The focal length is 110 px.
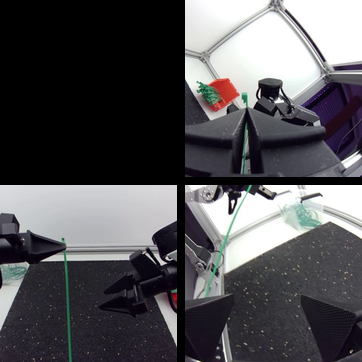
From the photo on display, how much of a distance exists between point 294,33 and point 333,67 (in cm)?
40.8

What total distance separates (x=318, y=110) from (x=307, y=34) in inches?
90.47

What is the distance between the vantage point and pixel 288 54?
0.833 metres

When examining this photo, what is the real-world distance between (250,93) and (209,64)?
0.401 meters

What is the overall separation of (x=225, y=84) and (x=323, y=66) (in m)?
0.767

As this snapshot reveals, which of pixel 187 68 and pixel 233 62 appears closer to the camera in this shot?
pixel 187 68

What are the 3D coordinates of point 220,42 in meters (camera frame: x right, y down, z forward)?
(-0.405, -0.363, 0.746)

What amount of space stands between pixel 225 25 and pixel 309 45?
65.1cm

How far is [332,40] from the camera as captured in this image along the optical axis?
1.899 feet

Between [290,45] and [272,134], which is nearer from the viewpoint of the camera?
[272,134]

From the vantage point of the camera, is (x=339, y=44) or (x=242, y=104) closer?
(x=339, y=44)

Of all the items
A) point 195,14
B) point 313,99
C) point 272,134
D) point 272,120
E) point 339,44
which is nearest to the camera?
point 272,134

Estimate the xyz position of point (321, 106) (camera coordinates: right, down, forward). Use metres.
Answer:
(1.275, 0.468, 2.687)

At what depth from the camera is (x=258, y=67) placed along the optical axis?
82.8 cm

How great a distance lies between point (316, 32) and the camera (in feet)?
2.163

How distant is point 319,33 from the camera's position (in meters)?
0.640

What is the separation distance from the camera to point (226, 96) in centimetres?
69.5

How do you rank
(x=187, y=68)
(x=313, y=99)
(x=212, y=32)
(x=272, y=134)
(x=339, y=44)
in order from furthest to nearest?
(x=313, y=99), (x=212, y=32), (x=339, y=44), (x=187, y=68), (x=272, y=134)

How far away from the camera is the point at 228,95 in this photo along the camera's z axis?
698 millimetres

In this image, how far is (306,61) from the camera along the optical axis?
2.799 ft

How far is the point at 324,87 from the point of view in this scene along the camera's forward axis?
2788 millimetres

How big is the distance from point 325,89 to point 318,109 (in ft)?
1.866

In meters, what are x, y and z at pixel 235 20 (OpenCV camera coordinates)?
(-0.252, -0.494, 0.662)
